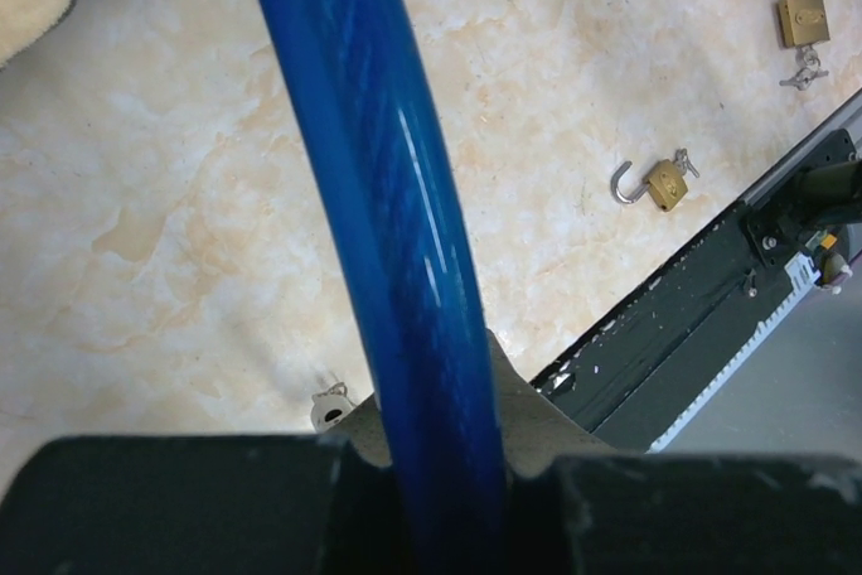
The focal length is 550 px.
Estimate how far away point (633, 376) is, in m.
0.475
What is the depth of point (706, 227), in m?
0.522
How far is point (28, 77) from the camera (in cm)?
30.0
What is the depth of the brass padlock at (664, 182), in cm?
52.2
